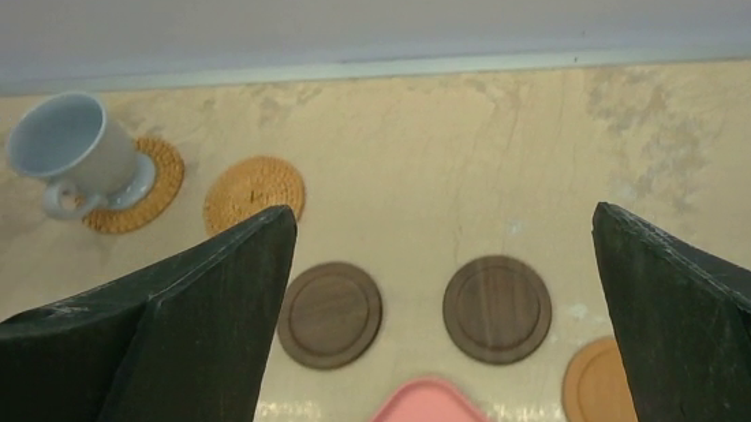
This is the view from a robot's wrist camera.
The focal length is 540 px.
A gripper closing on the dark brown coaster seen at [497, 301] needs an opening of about 3.5 in.
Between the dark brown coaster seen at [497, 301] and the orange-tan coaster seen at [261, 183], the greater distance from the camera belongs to the orange-tan coaster.
